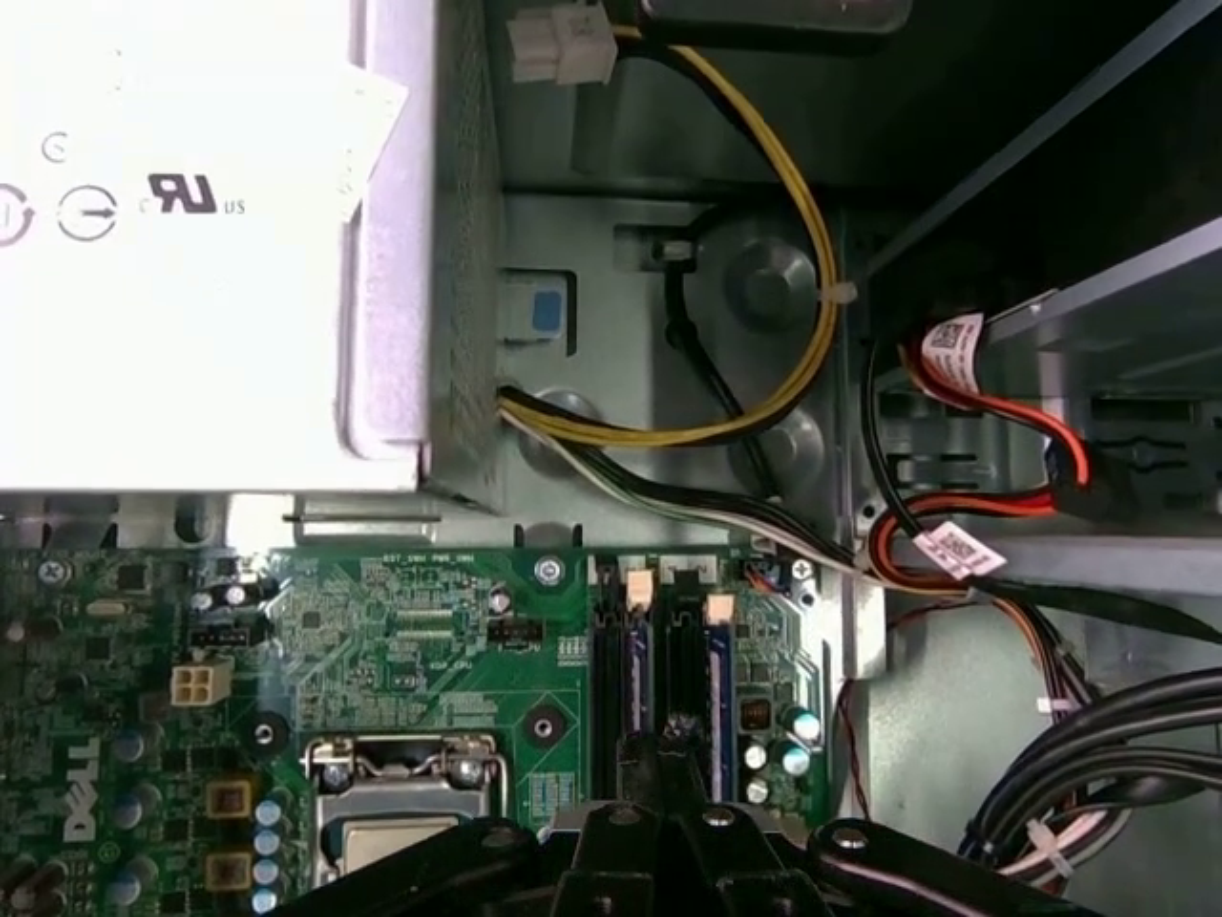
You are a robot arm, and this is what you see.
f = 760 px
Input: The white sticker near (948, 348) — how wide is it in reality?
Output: approximately 0.5 in
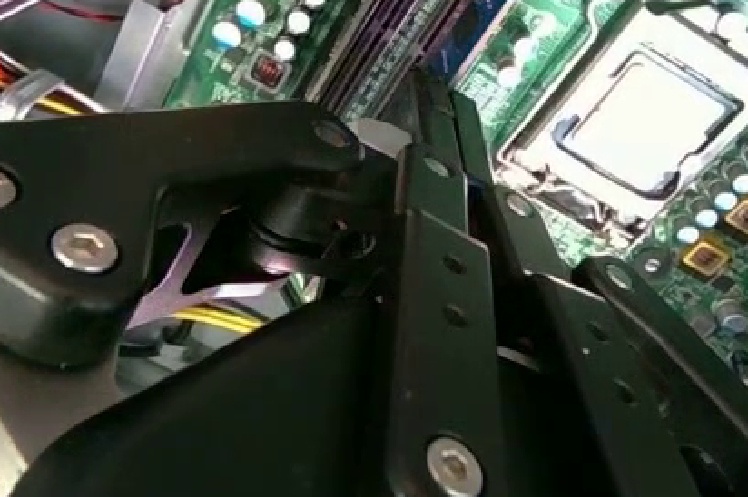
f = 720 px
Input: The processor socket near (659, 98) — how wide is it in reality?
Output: approximately 2.3 in
